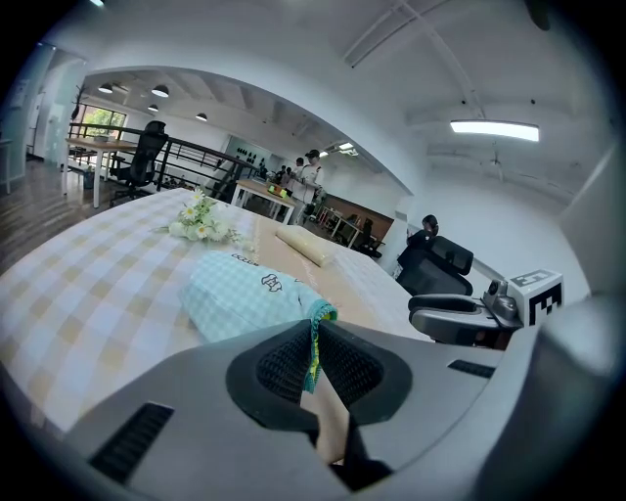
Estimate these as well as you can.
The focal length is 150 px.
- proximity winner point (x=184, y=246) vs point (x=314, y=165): point (x=184, y=246)
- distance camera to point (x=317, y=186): 2.62 meters
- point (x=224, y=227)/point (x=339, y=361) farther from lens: point (x=224, y=227)
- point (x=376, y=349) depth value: 0.06 meters
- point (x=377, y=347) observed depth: 0.06 meters
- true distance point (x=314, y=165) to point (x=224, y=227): 2.63 meters
